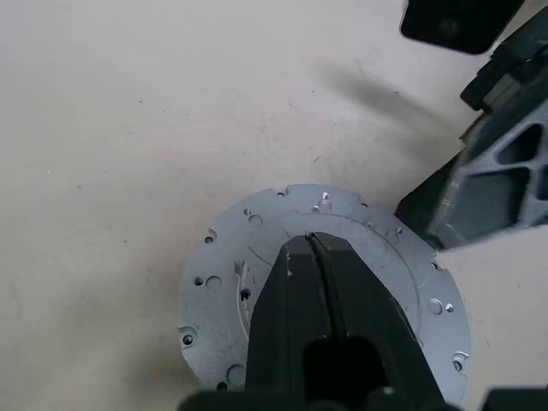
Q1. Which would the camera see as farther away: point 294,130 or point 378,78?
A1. point 378,78

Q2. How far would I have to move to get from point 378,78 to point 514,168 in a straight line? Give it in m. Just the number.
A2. 0.167

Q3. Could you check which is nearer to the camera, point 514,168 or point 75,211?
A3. point 514,168

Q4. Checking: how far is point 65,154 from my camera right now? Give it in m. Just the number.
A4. 0.153

